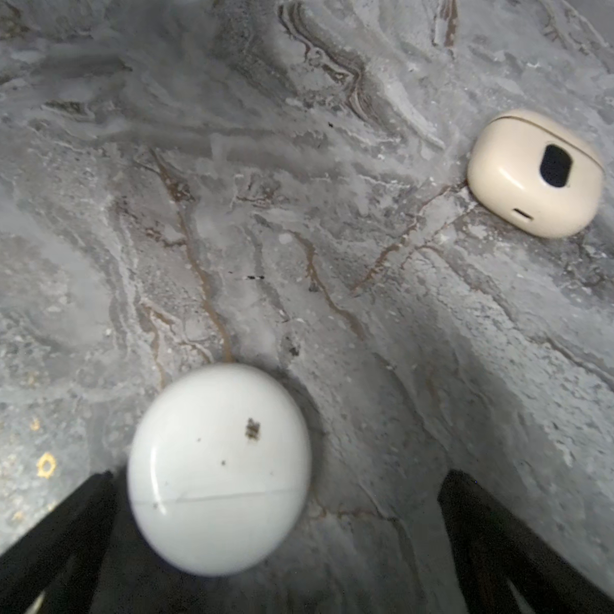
Prompt: Compute the distance along the gripper's forward axis from the finger tips to the shut cream case seen at 534,172.
Response: Around 78 mm.

Prompt: For the white case seen at 219,466, what's the left/right correction for the gripper?
Response: Left by 14 mm.

Prompt: Test item: indicate whether the shut cream case seen at 534,172 is located left or right of the gripper.
Response: Right.

